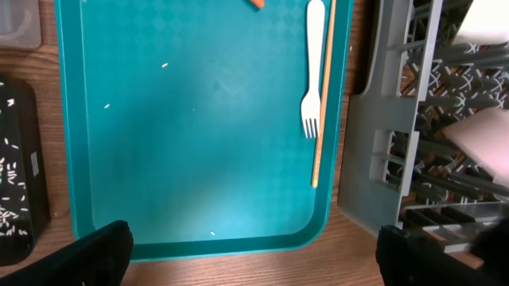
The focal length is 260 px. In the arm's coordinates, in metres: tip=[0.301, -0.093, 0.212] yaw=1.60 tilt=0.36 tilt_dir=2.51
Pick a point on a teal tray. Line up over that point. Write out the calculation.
Teal tray: pixel (189, 150)
Spot straight below the gripper: (212, 141)
Error right in the picture ≈ -0.026 m
Error up in the picture ≈ -0.010 m
Picture right, in the arm's axes = (cos(yaw), sin(yaw)) = (cos(1.60), sin(1.60)) = (-0.029, 1.000)
Picture up, in the arm's axes = (-sin(yaw), cos(yaw)) = (-1.000, -0.029)
Move = error right · picture right + error up · picture up = -0.026 · (-0.029, 1.000) + (-0.010) · (-1.000, -0.029) = (0.011, -0.026) m
Goal = tip + move = (0.301, -0.093) + (0.011, -0.026) = (0.312, -0.119) m
Distance to move = √(0.011² + (-0.026)²) = 0.028 m
Already lined up (within 0.02 m)? 0.028 ≥ 0.02, so no
